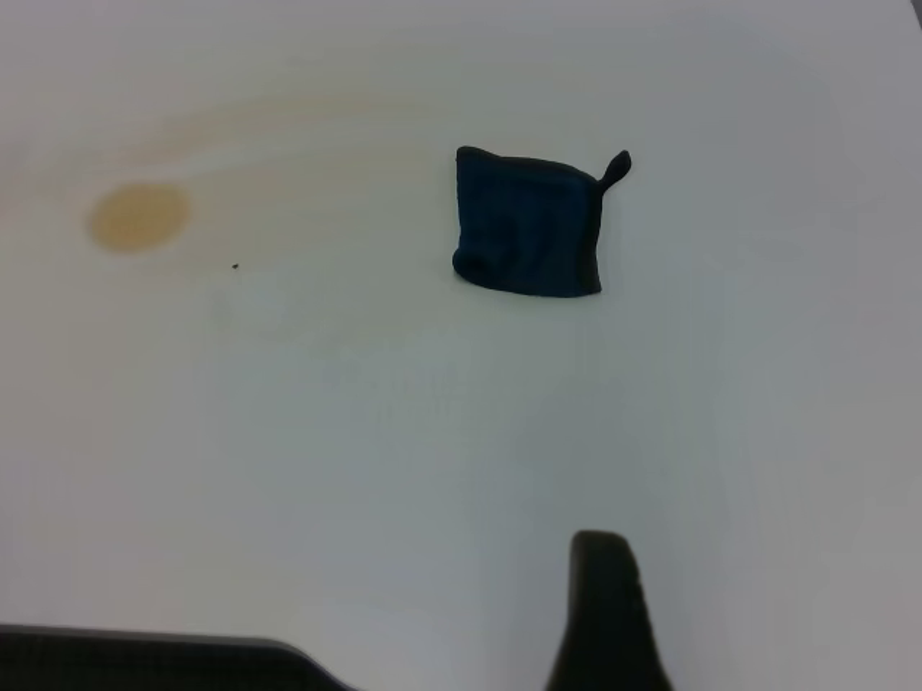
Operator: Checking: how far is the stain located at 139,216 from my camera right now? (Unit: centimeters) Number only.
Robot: 61.6
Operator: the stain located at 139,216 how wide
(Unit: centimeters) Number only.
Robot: 6.8
